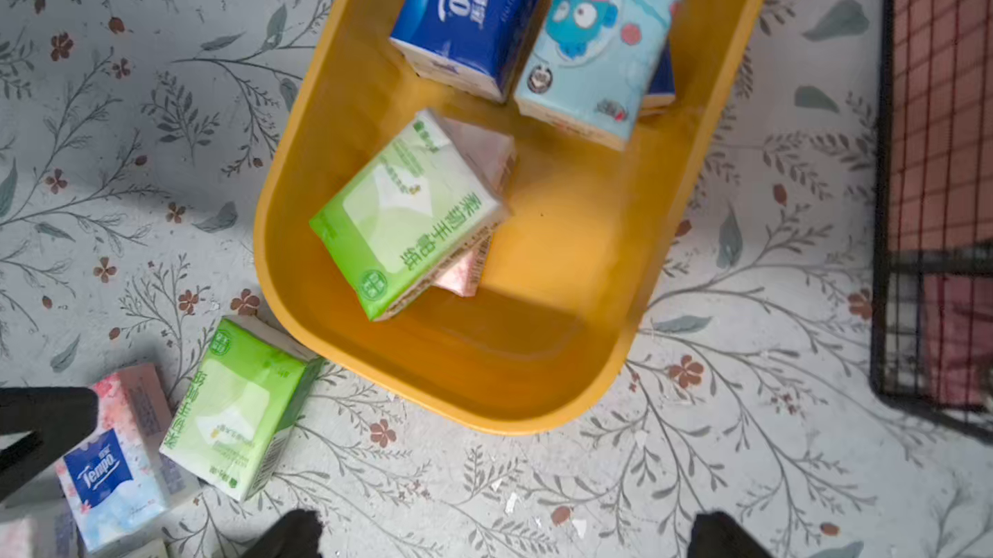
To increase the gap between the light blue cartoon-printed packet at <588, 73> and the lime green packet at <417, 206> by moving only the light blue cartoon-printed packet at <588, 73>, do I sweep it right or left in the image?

right

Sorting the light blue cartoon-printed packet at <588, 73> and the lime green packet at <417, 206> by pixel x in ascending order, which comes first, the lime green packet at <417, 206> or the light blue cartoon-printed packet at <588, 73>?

the lime green packet

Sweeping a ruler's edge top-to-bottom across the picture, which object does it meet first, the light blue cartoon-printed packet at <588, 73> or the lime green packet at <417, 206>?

the light blue cartoon-printed packet

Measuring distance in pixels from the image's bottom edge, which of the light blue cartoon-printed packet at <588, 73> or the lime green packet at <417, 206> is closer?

the lime green packet

